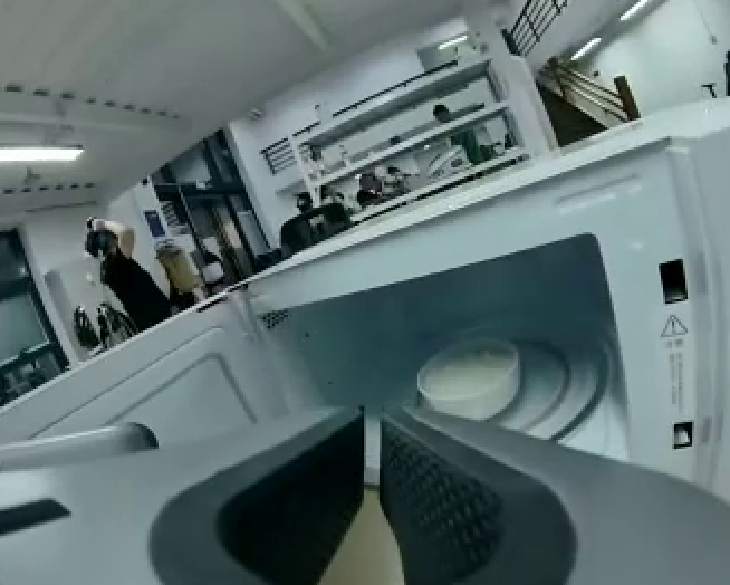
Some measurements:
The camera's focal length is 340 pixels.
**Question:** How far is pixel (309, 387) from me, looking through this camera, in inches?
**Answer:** Roughly 14.0 inches

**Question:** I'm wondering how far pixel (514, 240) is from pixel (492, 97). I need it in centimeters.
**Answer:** Roughly 345.8 centimeters

